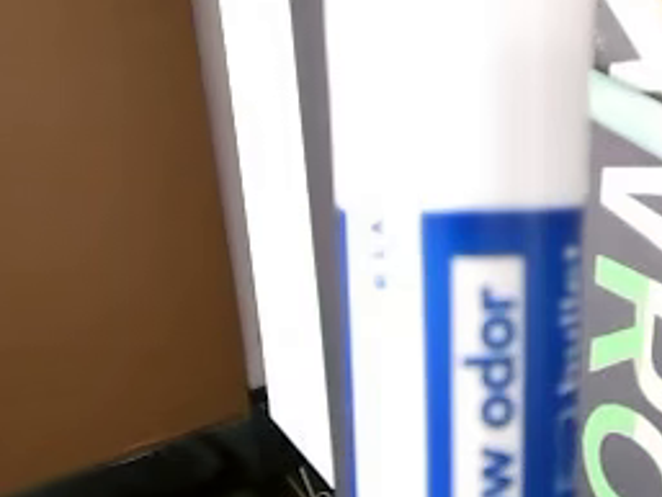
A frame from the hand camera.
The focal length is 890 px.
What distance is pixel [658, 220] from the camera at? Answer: 19.7 centimetres
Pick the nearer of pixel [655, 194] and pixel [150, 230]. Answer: pixel [655, 194]
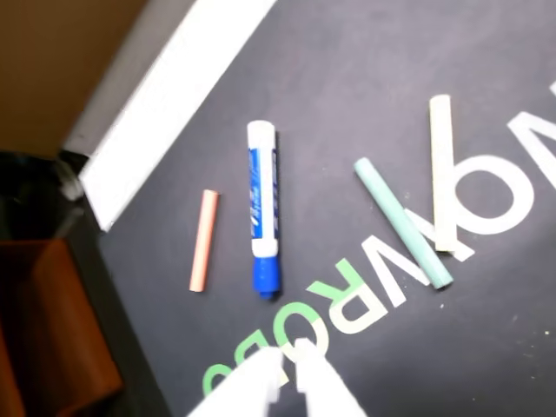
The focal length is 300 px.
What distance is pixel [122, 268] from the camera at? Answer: 29.9 centimetres
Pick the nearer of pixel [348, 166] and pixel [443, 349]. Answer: pixel [443, 349]
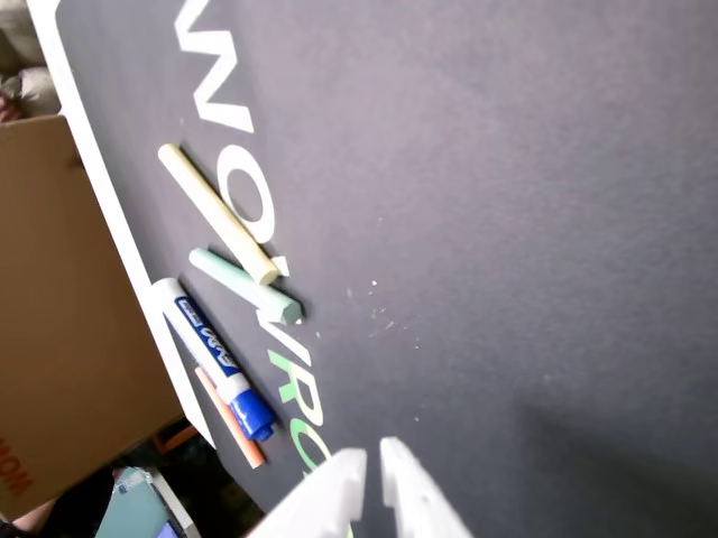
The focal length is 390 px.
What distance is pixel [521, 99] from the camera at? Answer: 6.9 centimetres
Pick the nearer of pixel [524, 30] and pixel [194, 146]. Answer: pixel [524, 30]
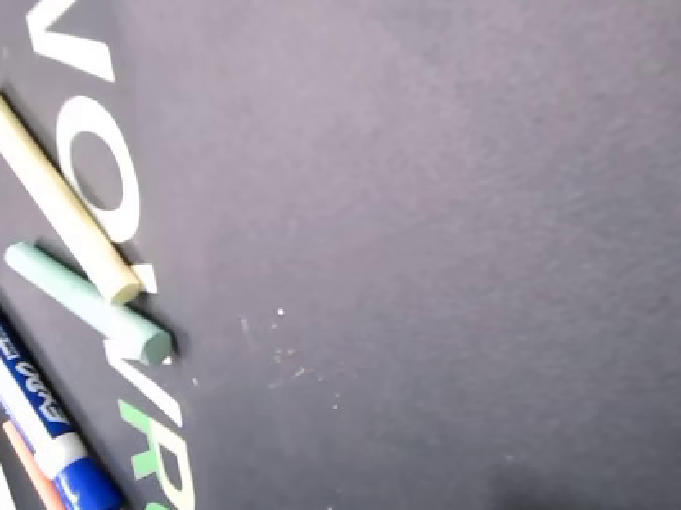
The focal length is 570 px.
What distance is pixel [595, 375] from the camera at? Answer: 7.9 centimetres
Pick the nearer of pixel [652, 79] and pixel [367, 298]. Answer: pixel [652, 79]
